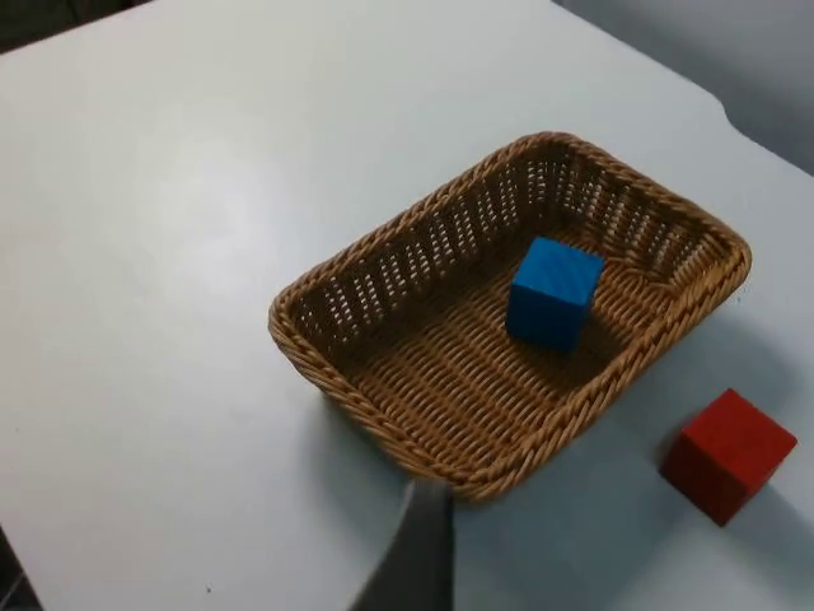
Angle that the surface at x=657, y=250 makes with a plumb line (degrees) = 17
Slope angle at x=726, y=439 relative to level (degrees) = 1
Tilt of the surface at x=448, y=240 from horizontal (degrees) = 70
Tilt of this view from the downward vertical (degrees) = 41
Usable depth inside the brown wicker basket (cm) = 5.9
